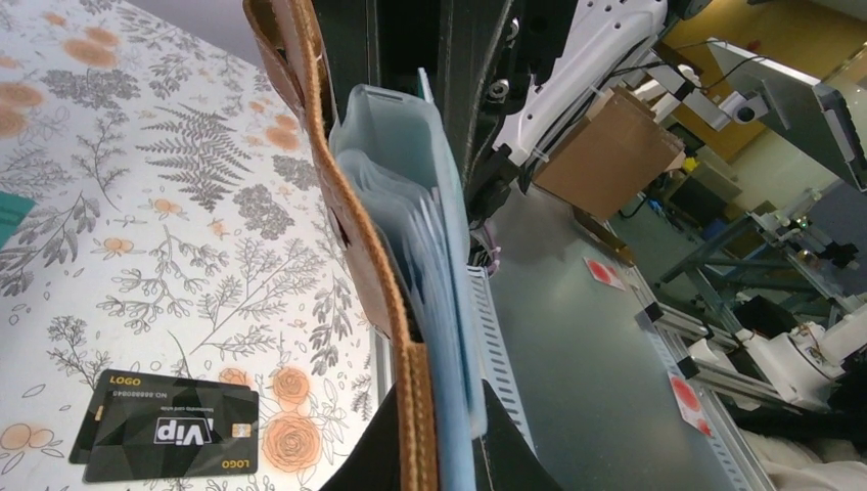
Input: quick one: wrist camera frame, up or down for the fingers to point at the black card seen at (176, 434)
A) down
B) up
Output: A
Input: Is the floral table cover seen at (173, 268) leftward or rightward of the gripper?
A) left
B) right
Output: A
Input: How far does the hand need to go straight ahead to be even with the floral table cover seen at (173, 268)?
A) 8.5 inches
B) 18.0 inches
Output: A
Input: Tell me how much farther the gripper must advance to line up with the black card seen at (176, 434).
A) 9.6 inches
B) 20.8 inches
C) 4.4 inches
D) 45.1 inches
Output: C
